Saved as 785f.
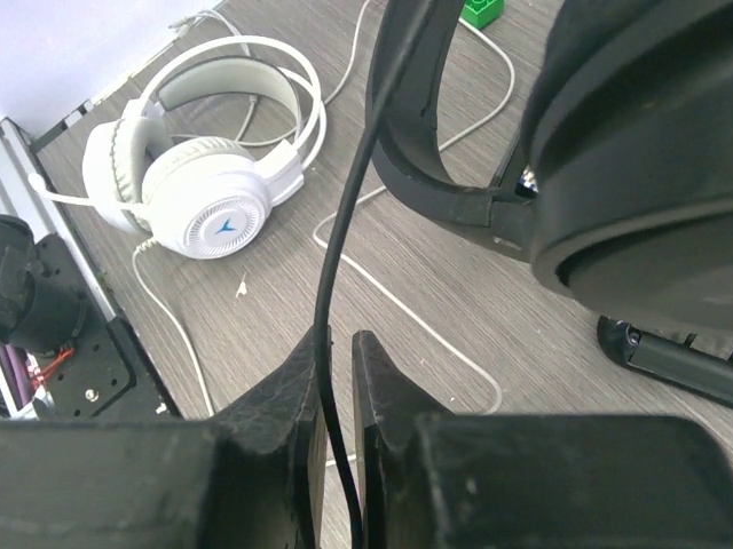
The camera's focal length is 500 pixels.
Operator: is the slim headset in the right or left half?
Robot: Left
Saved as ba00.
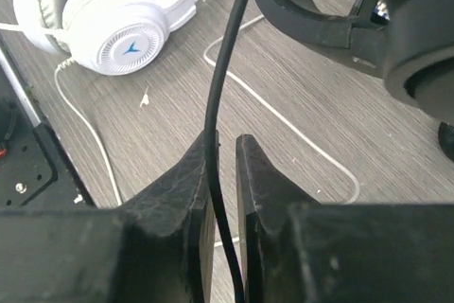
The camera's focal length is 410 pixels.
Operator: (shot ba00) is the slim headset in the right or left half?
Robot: Left
